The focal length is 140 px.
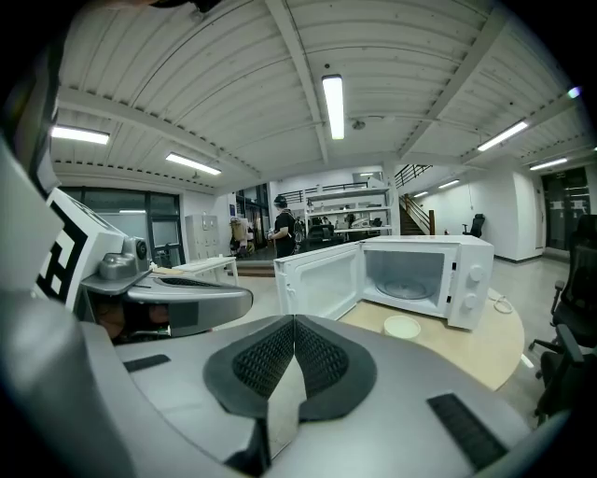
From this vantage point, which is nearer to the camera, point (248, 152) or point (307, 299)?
point (307, 299)

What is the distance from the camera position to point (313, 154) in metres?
3.073

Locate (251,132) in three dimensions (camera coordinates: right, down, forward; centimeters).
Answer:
(-77.3, -196.6, 203.7)

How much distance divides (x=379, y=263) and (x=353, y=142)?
10.126ft

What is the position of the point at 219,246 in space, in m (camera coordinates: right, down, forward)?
(-2.393, 0.058, 4.151)

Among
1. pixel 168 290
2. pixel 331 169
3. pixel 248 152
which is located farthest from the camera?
pixel 331 169

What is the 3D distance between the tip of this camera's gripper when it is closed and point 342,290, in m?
0.424

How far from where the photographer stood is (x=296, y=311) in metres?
0.336

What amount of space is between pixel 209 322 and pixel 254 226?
18.730 ft

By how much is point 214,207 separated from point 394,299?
5.276 m

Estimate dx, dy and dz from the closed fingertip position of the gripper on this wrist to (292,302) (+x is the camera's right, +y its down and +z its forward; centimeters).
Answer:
(0.0, 8.7, 22.1)

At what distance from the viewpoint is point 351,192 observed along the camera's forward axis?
2.929 metres

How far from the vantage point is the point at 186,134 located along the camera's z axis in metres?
1.557

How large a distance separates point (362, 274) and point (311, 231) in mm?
1028

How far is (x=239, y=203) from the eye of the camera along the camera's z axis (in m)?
5.181

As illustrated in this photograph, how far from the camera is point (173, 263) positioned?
3.388m

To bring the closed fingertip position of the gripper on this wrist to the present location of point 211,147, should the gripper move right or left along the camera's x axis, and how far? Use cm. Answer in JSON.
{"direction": "left", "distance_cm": 155.7}

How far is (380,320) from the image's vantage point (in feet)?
1.341

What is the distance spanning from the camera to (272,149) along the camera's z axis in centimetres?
272.0

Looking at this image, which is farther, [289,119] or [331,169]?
[331,169]

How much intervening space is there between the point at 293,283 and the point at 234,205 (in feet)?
18.334

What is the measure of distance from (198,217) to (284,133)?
3055 millimetres

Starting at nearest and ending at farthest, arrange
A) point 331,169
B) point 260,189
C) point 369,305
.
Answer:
1. point 369,305
2. point 331,169
3. point 260,189

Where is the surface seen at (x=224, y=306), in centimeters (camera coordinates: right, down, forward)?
(-5.8, 5.1, 10.4)

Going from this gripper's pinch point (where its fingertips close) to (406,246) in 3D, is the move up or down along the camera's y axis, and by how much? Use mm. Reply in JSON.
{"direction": "up", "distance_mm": 44}

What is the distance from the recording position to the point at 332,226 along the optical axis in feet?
4.969

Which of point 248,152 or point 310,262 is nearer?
point 310,262
